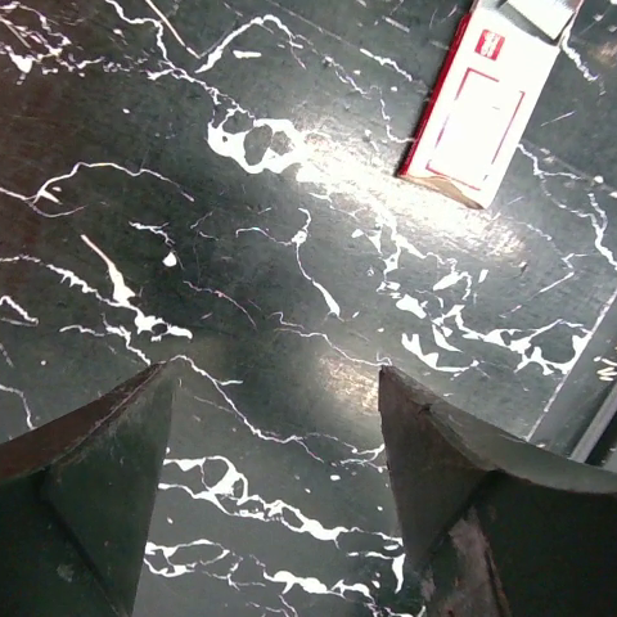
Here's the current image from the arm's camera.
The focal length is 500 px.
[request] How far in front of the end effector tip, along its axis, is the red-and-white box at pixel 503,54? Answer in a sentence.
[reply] Counting only the direction the gripper points, the red-and-white box at pixel 503,54 is ahead of the jaw tips by 12.5 centimetres.
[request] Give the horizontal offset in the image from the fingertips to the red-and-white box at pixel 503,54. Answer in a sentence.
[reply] The off-center distance of the red-and-white box at pixel 503,54 from the gripper centerline is 9.0 centimetres right.
